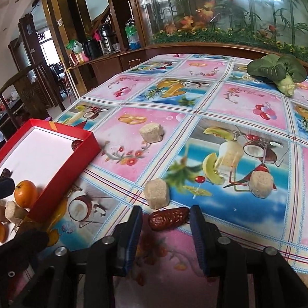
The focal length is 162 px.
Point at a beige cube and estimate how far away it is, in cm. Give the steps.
Position in the image: (157, 192)
Edges: (145, 198), (169, 188)
Apparent size = sqrt((169 - 145)^2 + (198 - 188)^2) = 26 px
True size ≈ 2.1 cm
Depth = focal length * true size / apparent size = 162 * 2.1 / 26 = 13.1 cm
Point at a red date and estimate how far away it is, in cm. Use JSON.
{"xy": [169, 222], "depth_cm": 11.6}
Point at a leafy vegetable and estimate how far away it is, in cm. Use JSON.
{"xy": [275, 68], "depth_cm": 22.4}
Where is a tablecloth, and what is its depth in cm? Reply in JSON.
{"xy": [245, 108], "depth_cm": 21.4}
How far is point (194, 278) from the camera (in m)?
0.094
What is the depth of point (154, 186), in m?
0.135
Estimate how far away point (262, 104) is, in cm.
21.7
